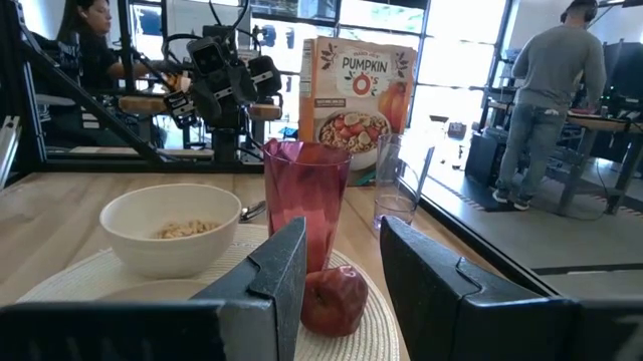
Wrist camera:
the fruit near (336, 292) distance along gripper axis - 98 millimetres.
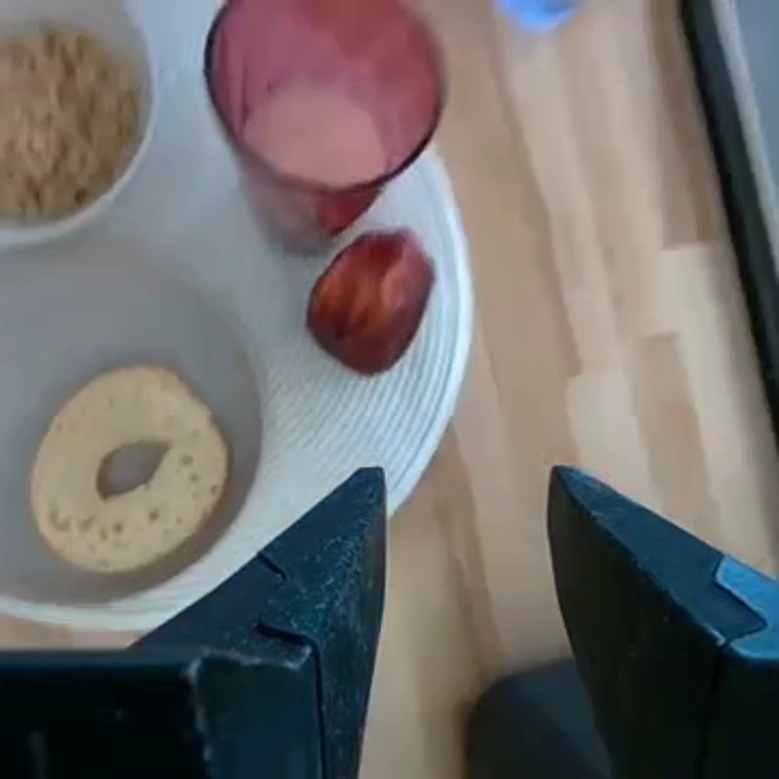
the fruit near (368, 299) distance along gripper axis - 252 millimetres.
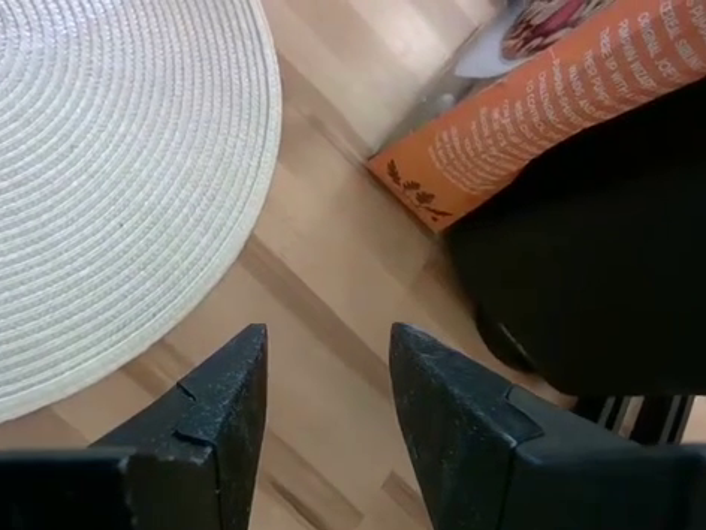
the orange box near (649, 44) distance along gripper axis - 71 millimetres.
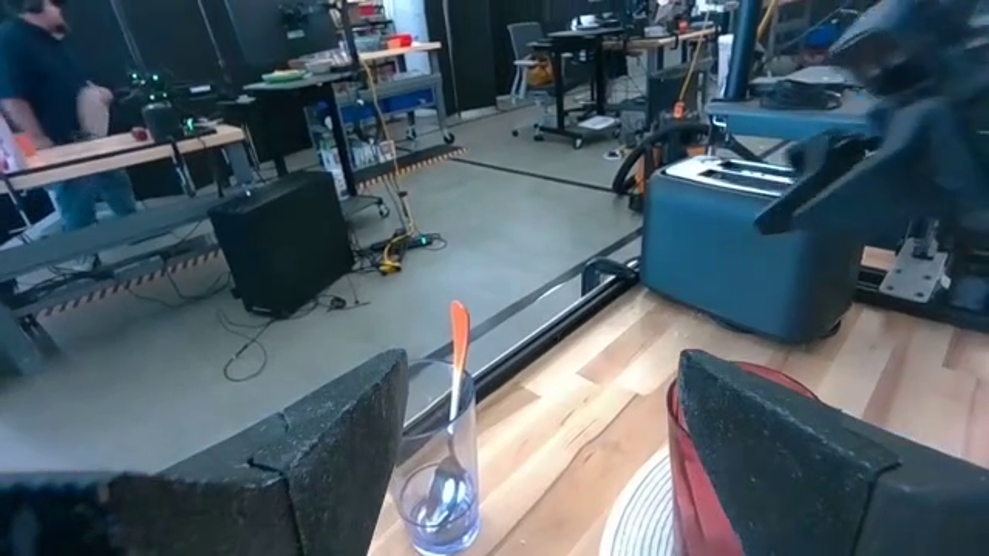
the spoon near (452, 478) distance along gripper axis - 195 millimetres.
